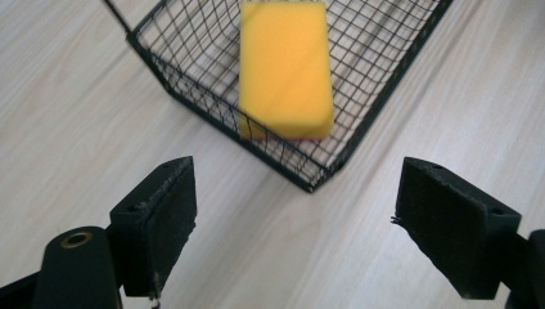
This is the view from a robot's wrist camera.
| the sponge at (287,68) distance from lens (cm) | 20.6 |
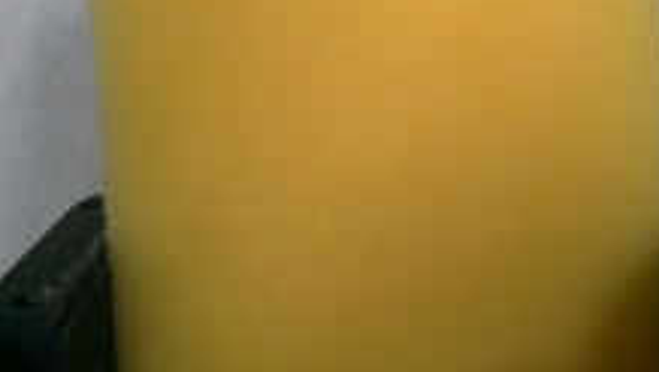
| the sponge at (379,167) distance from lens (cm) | 7.0 |
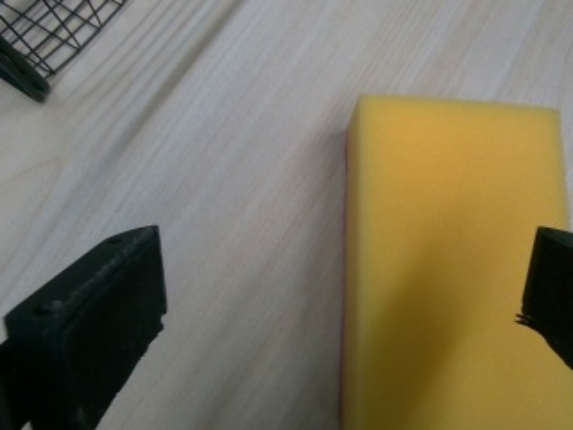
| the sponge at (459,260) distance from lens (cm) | 11.7 |
